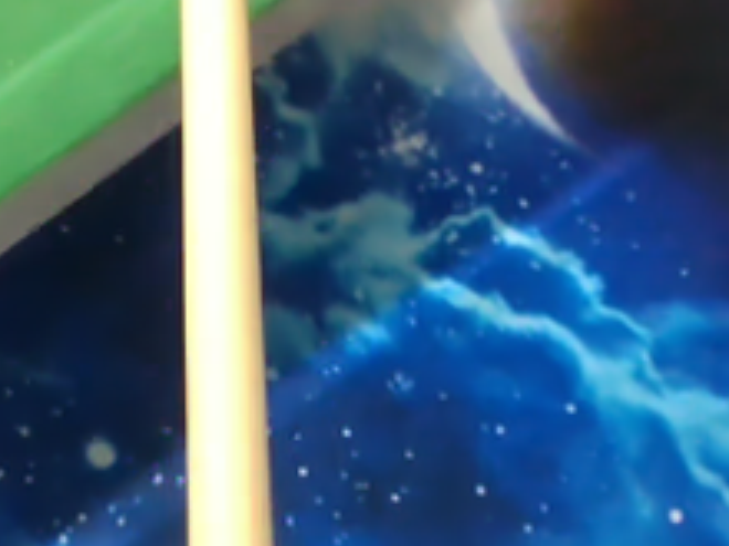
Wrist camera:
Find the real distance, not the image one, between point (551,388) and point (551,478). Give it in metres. Close to 0.024 m.
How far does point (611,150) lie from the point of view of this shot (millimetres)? Looks like 394 mm.
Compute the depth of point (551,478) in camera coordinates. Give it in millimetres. I'd say 396 mm.
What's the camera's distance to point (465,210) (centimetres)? Roughly 38.9 cm from the viewpoint.
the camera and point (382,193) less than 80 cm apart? yep
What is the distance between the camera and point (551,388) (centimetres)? Approximately 39.5 cm.
